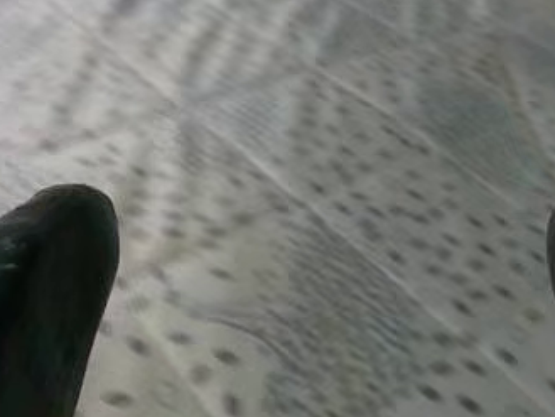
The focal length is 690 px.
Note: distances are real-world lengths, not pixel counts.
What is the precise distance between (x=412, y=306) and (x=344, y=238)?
46 millimetres

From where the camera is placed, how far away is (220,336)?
26.3 cm

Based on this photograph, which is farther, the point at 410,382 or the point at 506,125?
the point at 506,125

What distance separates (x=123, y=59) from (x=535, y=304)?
0.896ft

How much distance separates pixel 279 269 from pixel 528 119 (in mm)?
214

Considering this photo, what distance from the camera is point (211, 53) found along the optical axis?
43.5 centimetres

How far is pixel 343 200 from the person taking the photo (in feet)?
1.090

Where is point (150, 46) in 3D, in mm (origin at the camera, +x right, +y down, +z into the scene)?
(-80, -103, 435)

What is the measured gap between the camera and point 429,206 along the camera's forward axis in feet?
1.100

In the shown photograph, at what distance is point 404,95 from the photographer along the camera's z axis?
1.376 ft

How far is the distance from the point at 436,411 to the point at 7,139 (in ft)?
0.789

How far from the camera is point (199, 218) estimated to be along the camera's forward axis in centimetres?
31.3

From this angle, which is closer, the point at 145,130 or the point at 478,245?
the point at 478,245

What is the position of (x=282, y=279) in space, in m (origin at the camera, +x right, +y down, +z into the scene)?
(0.002, 0.029, 0.288)

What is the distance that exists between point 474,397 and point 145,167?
184mm

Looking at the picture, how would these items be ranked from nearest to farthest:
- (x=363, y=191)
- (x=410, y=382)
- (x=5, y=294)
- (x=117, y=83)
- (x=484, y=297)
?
(x=5, y=294)
(x=410, y=382)
(x=484, y=297)
(x=363, y=191)
(x=117, y=83)

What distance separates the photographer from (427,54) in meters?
0.466

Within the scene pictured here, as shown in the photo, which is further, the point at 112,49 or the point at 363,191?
the point at 112,49

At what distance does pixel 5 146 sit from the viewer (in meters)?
0.342

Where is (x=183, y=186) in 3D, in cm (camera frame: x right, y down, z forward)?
(-4.5, -1.0, 32.9)

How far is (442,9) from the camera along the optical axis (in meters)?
0.533

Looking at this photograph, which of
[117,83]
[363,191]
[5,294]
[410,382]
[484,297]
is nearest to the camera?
[5,294]

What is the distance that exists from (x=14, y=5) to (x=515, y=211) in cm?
35.0
